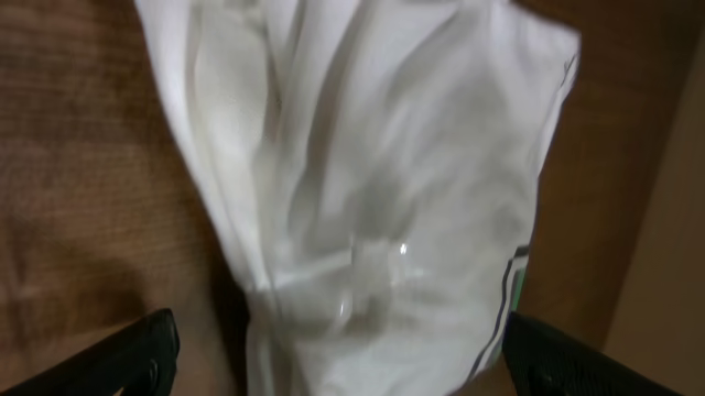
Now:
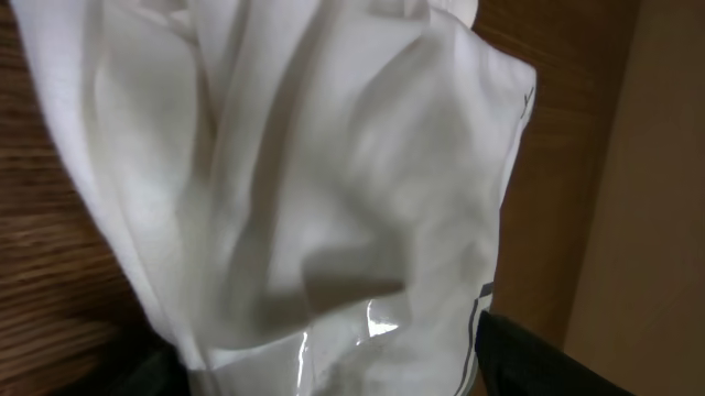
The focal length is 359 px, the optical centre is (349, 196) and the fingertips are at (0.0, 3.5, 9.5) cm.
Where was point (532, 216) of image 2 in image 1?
[578, 198]
